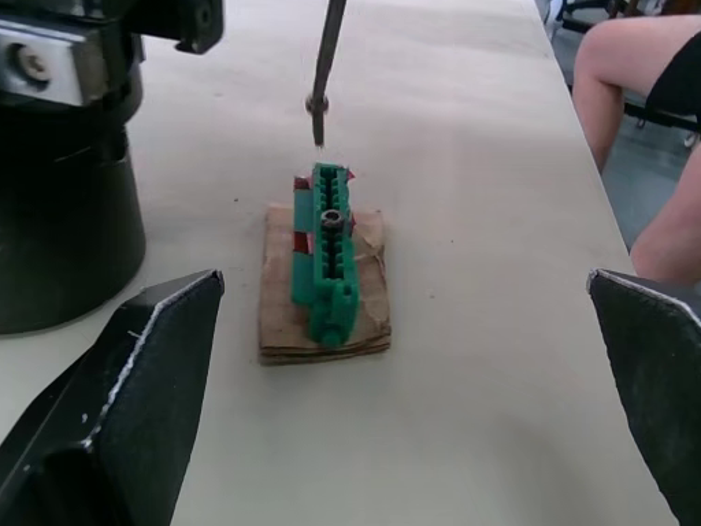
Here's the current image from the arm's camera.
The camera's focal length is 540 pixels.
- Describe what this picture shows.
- A green slotted plastic part sits on a piece of folded brown cardboard on a pale table, with dark gripper jaws at the edges and a person's bare legs at the right.
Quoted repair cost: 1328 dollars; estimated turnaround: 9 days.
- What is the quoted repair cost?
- 1328 dollars
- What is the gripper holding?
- Nothing
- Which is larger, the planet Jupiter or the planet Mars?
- Jupiter is larger than Mars.
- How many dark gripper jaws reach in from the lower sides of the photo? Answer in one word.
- Two
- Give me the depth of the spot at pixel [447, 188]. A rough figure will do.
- 16 centimetres, roughly.
